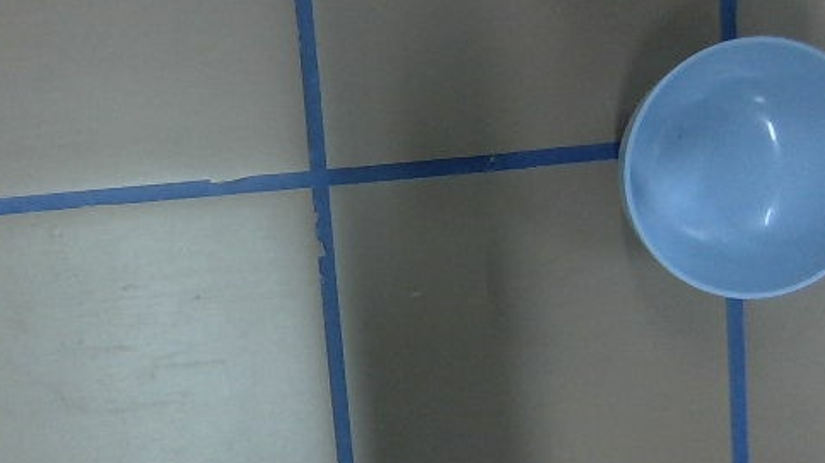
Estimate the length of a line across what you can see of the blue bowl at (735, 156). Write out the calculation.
Physical size ~ 13.4 cm
Edge pixels: (735, 40), (735, 296)
Size in pixels = 296 - 40 = 256 px
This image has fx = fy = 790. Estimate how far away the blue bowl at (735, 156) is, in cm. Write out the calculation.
Depth = focal length * physical size / size in pixels = 790 * 13.4 / 256 = 41.4 cm
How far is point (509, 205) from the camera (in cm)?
46.5
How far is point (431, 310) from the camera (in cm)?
47.2
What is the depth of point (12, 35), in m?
0.46
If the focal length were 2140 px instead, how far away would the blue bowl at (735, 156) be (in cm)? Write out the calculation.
Depth = focal length * physical size / size in pixels = 2140 * 13.4 / 256 = 112.0 cm
